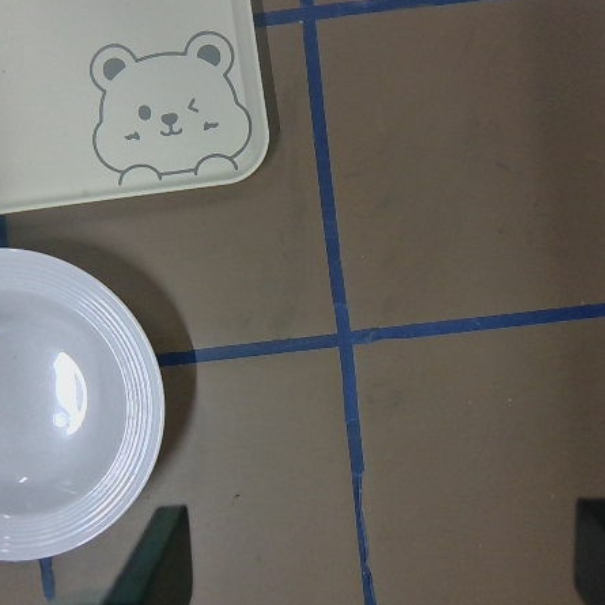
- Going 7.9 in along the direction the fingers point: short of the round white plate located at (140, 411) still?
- yes
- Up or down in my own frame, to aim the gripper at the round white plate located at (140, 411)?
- The gripper should go down.
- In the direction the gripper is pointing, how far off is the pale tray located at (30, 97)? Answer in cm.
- About 31.9 cm along the axis.
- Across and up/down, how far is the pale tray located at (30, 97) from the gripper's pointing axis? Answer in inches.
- Shift 9.2 in left and 6.4 in up.
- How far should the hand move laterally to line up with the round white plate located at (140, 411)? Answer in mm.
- Estimate: 149 mm left.
